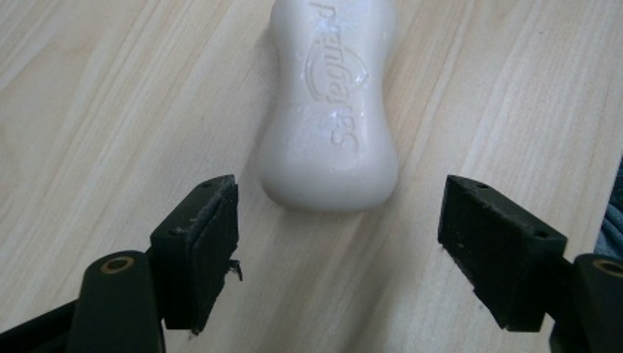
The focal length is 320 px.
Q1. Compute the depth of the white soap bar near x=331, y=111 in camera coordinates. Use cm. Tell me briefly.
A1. I'd estimate 11.1cm.

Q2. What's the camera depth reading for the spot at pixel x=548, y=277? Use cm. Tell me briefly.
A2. Somewhere near 6.6cm.

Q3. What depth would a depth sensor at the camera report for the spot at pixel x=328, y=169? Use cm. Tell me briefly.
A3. Roughly 10.8cm from the viewpoint.

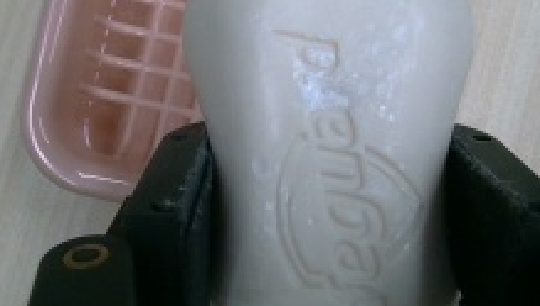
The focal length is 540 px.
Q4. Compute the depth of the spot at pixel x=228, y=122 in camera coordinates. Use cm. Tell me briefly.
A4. I'd estimate 7.6cm.

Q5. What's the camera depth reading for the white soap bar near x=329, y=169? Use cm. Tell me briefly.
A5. Somewhere near 7.3cm.

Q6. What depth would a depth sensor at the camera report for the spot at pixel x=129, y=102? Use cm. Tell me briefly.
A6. Roughly 15.4cm from the viewpoint.

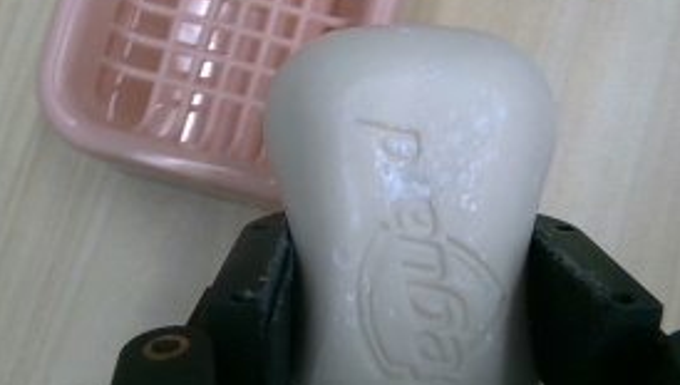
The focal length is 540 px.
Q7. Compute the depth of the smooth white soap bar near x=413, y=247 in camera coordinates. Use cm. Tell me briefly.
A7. I'd estimate 7.2cm.

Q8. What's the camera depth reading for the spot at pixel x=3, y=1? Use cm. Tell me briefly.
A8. Somewhere near 17.6cm.

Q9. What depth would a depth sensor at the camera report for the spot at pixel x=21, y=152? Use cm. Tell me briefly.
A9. Roughly 17.1cm from the viewpoint.

